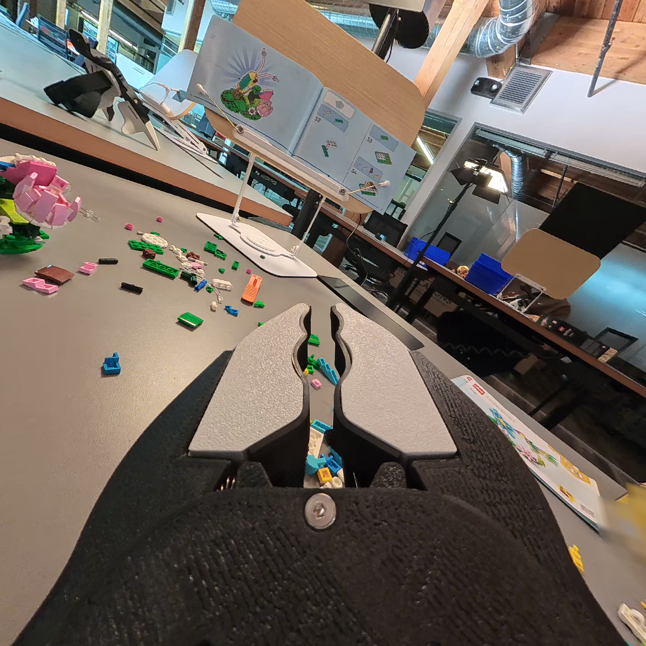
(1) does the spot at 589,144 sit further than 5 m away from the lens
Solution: No.
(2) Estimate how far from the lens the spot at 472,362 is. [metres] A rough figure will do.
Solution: Approx. 1.6 m.
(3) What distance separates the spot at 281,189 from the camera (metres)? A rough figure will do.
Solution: Approx. 2.4 m.
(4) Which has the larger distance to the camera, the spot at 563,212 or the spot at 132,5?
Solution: The spot at 132,5.
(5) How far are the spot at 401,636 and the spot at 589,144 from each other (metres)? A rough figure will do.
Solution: Approx. 4.3 m.
